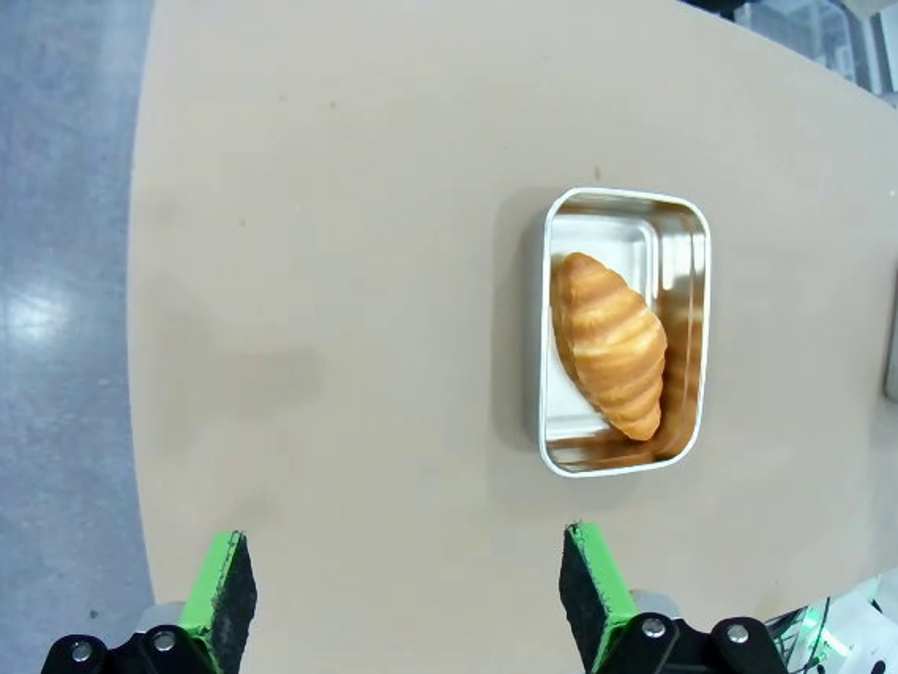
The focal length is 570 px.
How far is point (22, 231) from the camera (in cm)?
106.3
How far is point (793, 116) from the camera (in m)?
0.416
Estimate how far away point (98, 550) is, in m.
1.230
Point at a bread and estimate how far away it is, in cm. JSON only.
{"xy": [609, 338], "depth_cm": 36.6}
